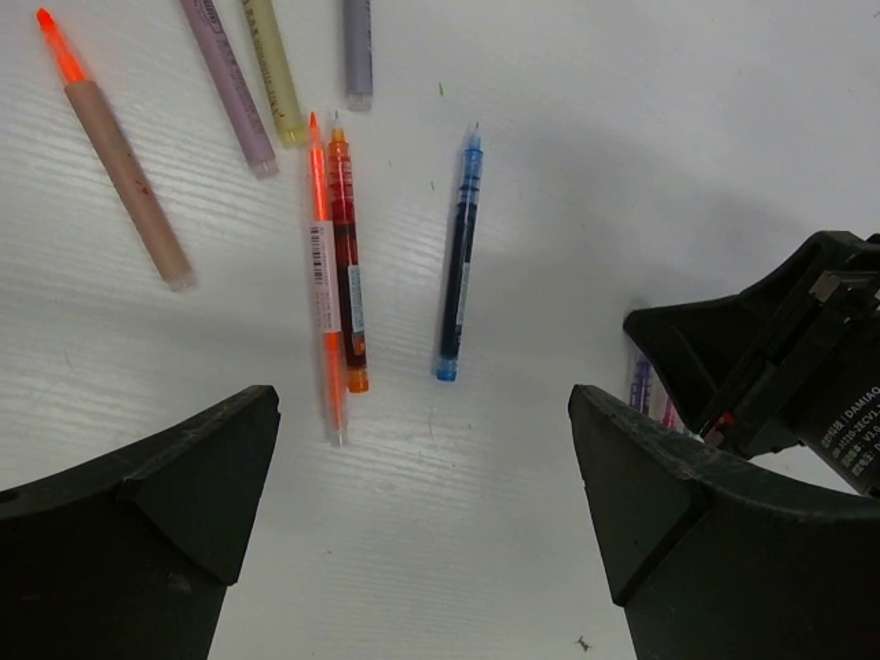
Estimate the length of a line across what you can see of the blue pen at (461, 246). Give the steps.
True span ≈ 12.3 cm
Opposite edges: (445, 380), (477, 123)
Span in pixels = √((477 - 445)² + (380 - 123)²) = 259 px
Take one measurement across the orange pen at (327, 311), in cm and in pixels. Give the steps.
True span ≈ 14.5 cm
Opposite edges: (312, 113), (338, 442)
Span in pixels = √((338 - 312)² + (442 - 113)²) = 330 px
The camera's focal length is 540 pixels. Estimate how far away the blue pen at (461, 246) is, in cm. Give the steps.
Depth = focal length × true span / span in pixels = 540 × 12.3 / 259 = 25.6 cm
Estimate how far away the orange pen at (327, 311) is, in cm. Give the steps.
Depth = focal length × true span / span in pixels = 540 × 14.5 / 330 = 23.7 cm
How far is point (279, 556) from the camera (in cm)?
25.0
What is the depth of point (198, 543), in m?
0.104
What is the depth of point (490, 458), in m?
0.282
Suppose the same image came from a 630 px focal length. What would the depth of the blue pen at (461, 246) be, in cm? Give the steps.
Depth = focal length × true span / span in pixels = 630 × 12.3 / 259 = 29.9 cm
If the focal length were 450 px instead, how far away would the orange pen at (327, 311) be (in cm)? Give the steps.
Depth = focal length × true span / span in pixels = 450 × 14.5 / 330 = 19.8 cm
